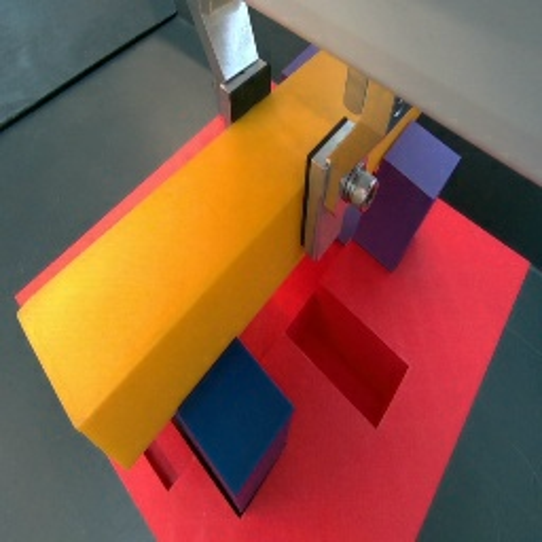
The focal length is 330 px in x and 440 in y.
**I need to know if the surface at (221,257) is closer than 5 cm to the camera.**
Nope

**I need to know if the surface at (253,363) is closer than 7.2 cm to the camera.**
Nope

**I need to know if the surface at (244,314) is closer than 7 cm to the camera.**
Nope

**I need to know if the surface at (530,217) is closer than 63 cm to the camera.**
Yep

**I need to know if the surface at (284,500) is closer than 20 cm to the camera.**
Yep

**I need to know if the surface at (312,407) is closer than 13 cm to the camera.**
Nope

